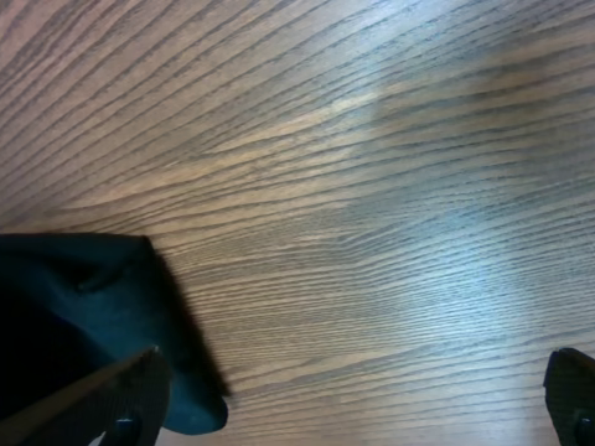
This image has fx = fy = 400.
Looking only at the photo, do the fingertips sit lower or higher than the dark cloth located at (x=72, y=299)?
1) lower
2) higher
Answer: 1)
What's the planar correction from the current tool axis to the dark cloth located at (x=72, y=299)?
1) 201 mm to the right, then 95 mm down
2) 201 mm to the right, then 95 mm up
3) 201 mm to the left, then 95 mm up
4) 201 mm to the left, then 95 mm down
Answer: 4)
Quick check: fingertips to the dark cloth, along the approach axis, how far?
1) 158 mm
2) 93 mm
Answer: 1)
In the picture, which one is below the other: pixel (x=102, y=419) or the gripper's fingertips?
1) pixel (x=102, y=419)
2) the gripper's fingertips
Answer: 1)
